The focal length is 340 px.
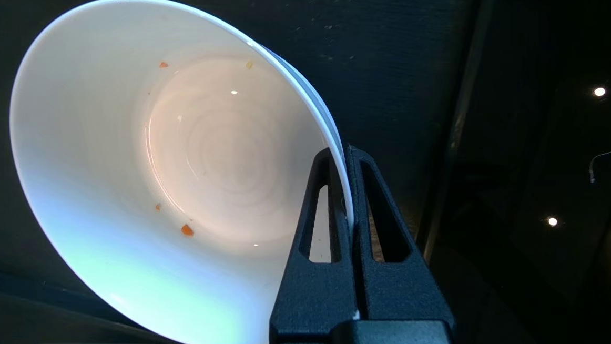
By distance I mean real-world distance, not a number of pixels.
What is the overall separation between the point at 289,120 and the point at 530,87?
102 mm

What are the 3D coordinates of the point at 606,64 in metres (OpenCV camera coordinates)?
(0.121, -0.043, 0.131)

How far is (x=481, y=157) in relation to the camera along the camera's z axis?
14.8 cm

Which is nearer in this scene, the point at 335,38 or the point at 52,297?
the point at 335,38

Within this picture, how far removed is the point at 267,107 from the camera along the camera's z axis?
0.479ft

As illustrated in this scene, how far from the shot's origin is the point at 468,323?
0.559 ft

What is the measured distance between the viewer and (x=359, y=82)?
6.03 inches

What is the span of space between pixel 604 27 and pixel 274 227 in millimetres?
163

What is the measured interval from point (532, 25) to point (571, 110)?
39mm

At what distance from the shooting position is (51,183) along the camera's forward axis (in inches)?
5.31

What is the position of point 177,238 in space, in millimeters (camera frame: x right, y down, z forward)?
(-62, 32, 165)

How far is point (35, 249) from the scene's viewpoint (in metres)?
0.215

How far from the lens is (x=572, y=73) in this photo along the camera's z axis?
0.133m

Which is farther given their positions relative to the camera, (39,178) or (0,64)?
(0,64)

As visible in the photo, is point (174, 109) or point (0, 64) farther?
point (0, 64)

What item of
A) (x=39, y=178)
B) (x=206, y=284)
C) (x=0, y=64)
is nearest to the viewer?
(x=39, y=178)

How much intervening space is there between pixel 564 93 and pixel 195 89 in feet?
0.514

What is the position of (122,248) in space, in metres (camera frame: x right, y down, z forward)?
(-0.080, 0.033, 0.150)

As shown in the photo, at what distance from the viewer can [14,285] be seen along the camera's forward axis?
0.220 meters

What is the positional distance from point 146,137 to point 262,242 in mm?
74

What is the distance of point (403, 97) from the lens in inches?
5.92

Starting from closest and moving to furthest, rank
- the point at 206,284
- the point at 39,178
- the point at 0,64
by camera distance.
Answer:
1. the point at 39,178
2. the point at 206,284
3. the point at 0,64

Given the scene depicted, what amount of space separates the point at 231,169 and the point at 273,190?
22mm
